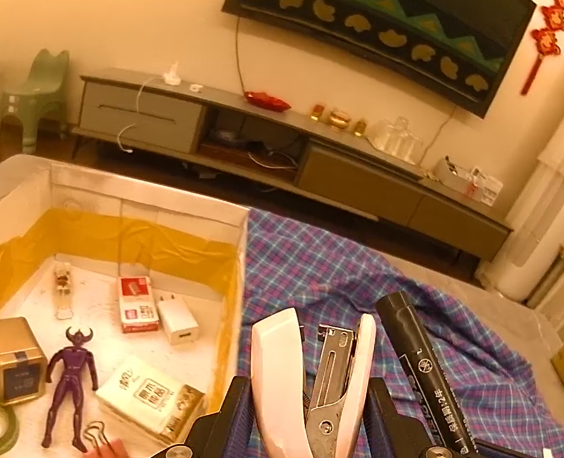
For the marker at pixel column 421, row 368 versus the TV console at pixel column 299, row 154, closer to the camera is the marker.
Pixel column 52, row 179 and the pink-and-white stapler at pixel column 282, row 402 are 34.4cm apart.
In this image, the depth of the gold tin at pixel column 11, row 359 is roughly 19.1cm.
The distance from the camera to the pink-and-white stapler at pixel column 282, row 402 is 9.9cm.
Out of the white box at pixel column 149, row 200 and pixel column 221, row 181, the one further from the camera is pixel column 221, row 181.
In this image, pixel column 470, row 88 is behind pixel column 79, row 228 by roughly 122.1cm.
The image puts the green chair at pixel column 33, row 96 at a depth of 140.8cm.
